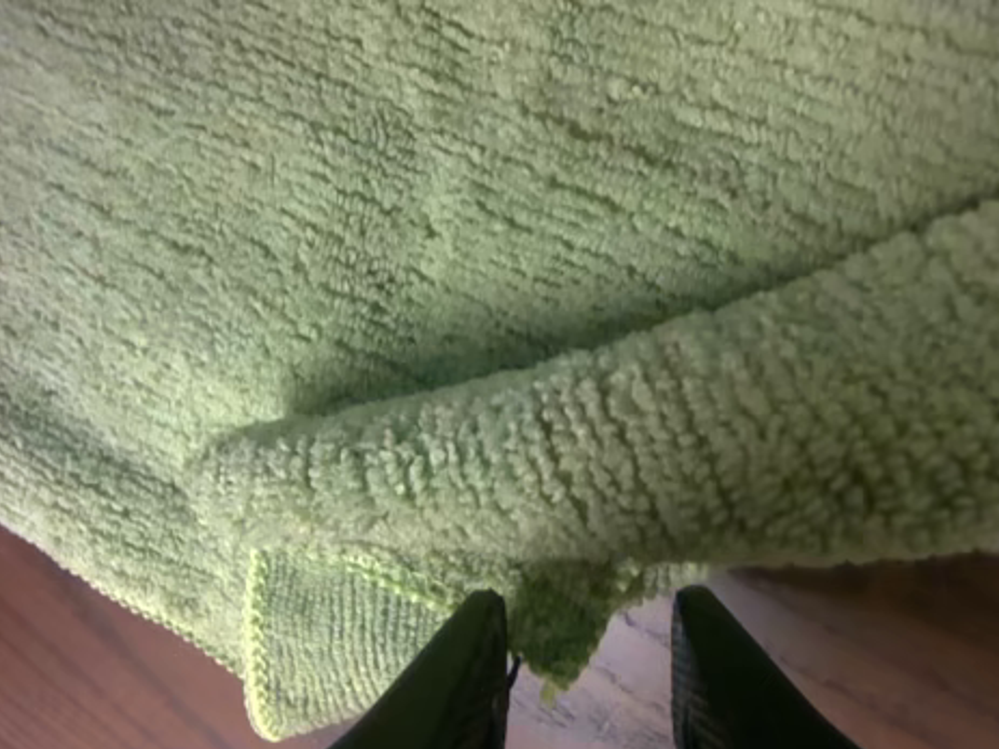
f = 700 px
Along the tool's pointing axis, how far past the tip is the green cloth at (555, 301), in centimeters? Number only.
3.0

gripper axis vs the green cloth: inside 1.8cm? Reply YES or NO.
NO

